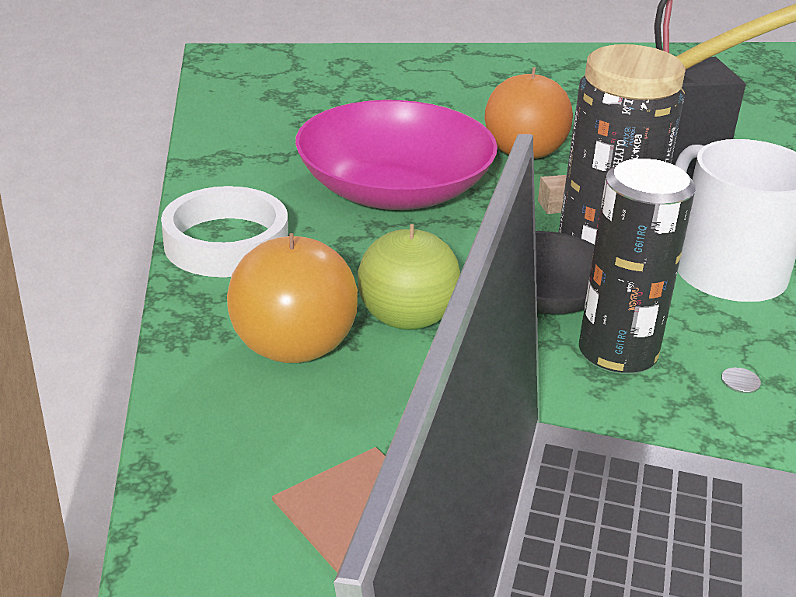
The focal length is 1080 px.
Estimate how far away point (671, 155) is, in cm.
77.1
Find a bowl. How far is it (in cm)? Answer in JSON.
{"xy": [396, 152], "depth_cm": 94.1}
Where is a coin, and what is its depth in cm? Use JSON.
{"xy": [741, 380], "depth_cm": 69.9}
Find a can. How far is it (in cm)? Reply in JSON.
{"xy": [635, 264], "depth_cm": 65.1}
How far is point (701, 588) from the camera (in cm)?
53.9
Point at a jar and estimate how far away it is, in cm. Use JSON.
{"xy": [619, 124], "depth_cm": 74.0}
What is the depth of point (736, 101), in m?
0.863
